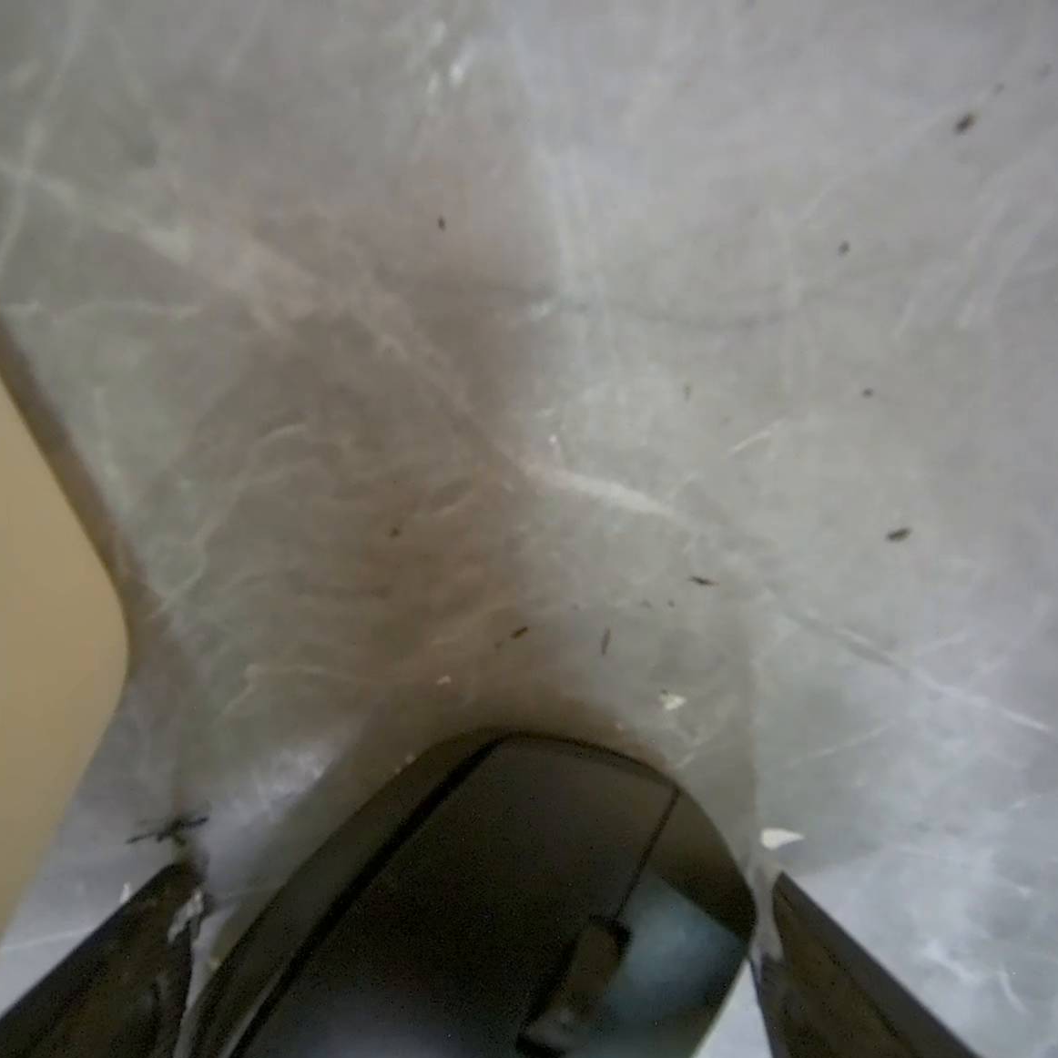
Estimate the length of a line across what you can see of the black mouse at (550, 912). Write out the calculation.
True size ≈ 6.8 cm
Opposite edges: (262, 912), (754, 912)
Apparent size = 754 - 262 = 492 px
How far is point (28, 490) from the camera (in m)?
0.070
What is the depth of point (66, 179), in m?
0.066
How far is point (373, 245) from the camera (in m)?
0.069
